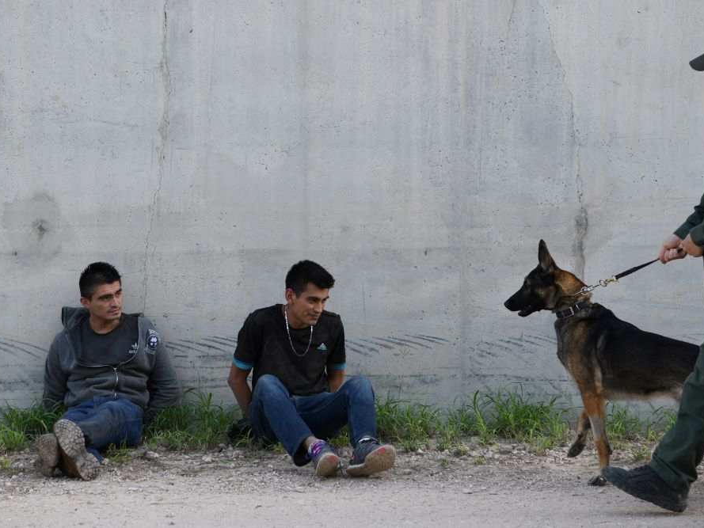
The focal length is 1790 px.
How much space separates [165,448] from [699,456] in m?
4.01

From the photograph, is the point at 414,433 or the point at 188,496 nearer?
the point at 188,496

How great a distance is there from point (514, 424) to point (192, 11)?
10.7 feet

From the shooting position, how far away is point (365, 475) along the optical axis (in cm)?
924

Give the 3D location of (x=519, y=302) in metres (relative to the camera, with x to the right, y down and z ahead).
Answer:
(0.90, 0.21, 9.62)

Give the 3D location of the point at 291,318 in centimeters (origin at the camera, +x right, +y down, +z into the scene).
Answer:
(-34, 31, 1021)

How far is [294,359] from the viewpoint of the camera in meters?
10.3

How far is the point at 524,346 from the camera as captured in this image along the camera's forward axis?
37.5ft

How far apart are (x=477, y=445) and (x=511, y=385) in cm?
85

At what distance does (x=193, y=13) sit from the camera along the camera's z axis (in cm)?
1124

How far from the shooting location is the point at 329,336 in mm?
10423

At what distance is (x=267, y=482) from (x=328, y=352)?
1395 millimetres

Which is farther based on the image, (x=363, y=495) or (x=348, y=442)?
(x=348, y=442)

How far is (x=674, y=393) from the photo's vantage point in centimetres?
904

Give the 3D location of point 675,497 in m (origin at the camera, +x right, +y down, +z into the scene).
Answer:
(1.36, 0.98, 7.52)

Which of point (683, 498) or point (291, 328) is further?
point (291, 328)

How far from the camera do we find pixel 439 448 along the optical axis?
34.5ft

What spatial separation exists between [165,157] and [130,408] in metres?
1.76

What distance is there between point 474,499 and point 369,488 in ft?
1.95

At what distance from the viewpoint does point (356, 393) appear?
9633 mm

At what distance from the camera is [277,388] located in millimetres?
9596
